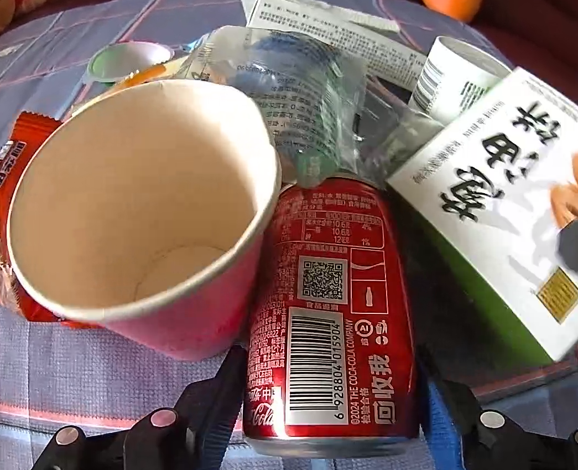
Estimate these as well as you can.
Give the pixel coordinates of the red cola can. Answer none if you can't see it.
(330, 298)
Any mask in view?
No.
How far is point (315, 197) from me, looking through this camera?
Approx. 0.12 m.
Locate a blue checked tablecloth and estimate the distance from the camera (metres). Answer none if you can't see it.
(59, 408), 0.11 m
